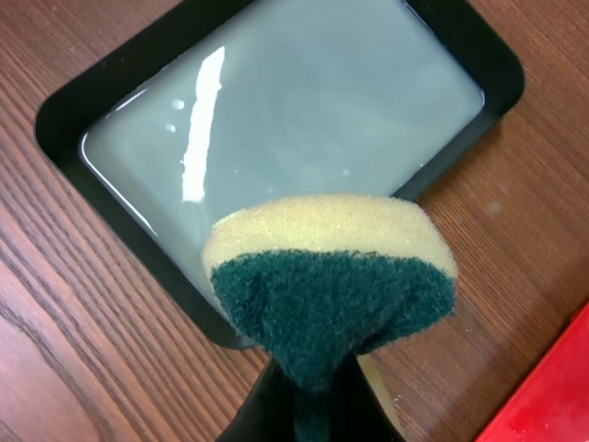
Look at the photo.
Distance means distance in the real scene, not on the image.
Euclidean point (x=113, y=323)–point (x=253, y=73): 19 cm
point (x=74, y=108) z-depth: 25 cm
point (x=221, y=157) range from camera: 28 cm
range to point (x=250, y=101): 28 cm
